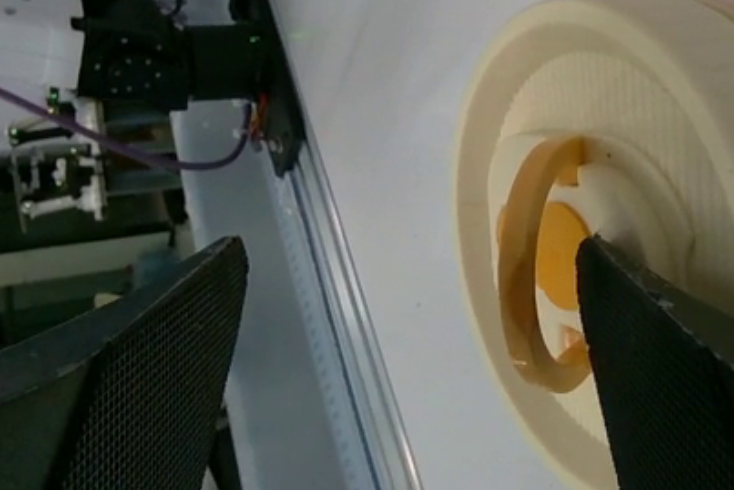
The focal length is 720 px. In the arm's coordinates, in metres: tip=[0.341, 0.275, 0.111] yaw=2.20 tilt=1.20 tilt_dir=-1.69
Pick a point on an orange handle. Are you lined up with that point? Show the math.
Orange handle: at (556, 161)
Spot straight below the gripper: (544, 224)
Gap right in the picture ≈ 0.012 m
Gap up in the picture ≈ 0.018 m
Picture right, in the arm's axes = (cos(yaw), sin(yaw)) = (cos(2.20), sin(2.20)) = (-0.589, 0.808)
Picture up, in the arm's axes = (-sin(yaw), cos(yaw)) = (-0.808, -0.589)
Move = gap right × picture right + gap up × picture up = 0.012 × (-0.589, 0.808) + 0.018 × (-0.808, -0.589) = (-0.022, -0.001) m
Target = tip + move = (0.341, 0.275) + (-0.022, -0.001) = (0.319, 0.274) m
Distance to move = √((-0.022)² + (-0.001)²) = 0.022 m
Lined up (within 0.02 m)? 0.022 ≥ 0.02, so no
